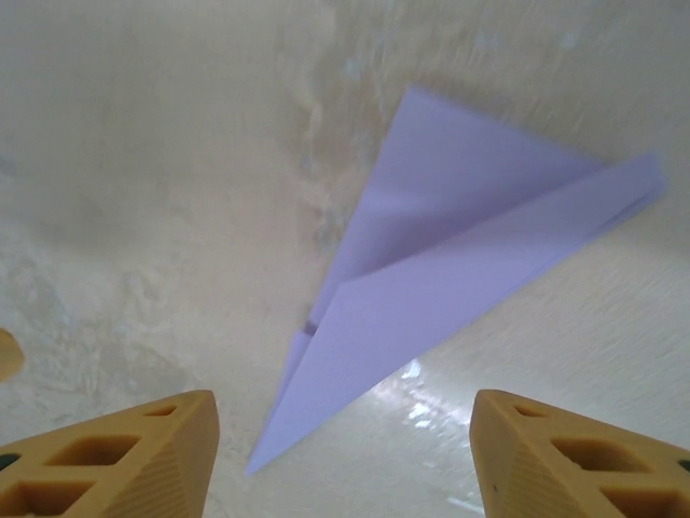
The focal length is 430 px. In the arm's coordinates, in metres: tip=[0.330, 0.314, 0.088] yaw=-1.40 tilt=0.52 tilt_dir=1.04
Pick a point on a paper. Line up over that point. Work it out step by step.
Paper: at (472, 205)
Where the gripper would land: (427, 318)
Gap right in the picture ≈ 0.016 m
Gap up in the picture ≈ 0.044 m
Picture right, in the arm's axes = (cos(yaw), sin(yaw)) = (cos(-1.40), sin(-1.40)) = (0.170, -0.985)
Picture up, in the arm's axes = (-sin(yaw), cos(yaw)) = (0.985, 0.170)
Move = gap right * picture right + gap up * picture up = 0.016 * (0.170, -0.985) + 0.044 * (0.985, 0.170) = (0.046, -0.008) m
Target = tip + move = (0.330, 0.314) + (0.046, -0.008) = (0.376, 0.306) m
Length of the move = sqrt(0.046^2 + (-0.008)^2) = 0.047 m
Lined up to begin with (within 0.02 m)? 0.047 >= 0.02, so no
